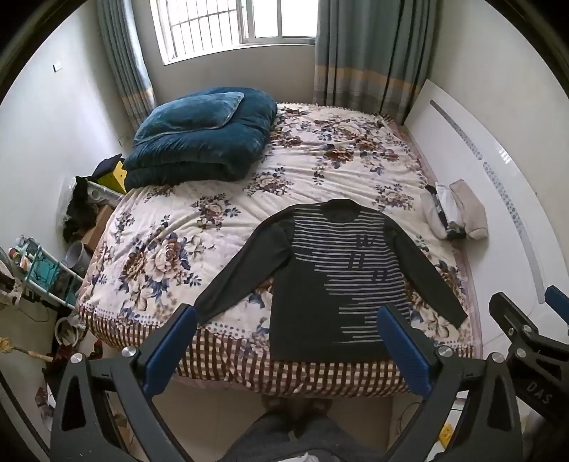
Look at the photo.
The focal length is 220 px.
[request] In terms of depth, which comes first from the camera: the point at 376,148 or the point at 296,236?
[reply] the point at 296,236
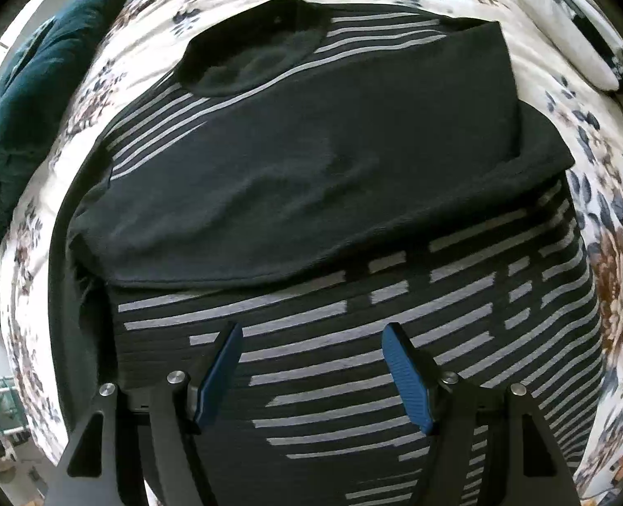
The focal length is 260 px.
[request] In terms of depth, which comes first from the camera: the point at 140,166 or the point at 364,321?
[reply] the point at 364,321
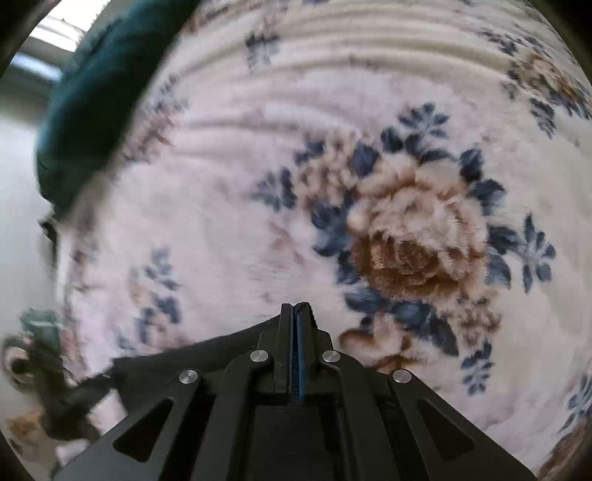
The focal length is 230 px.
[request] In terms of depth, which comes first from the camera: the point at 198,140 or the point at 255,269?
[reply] the point at 255,269
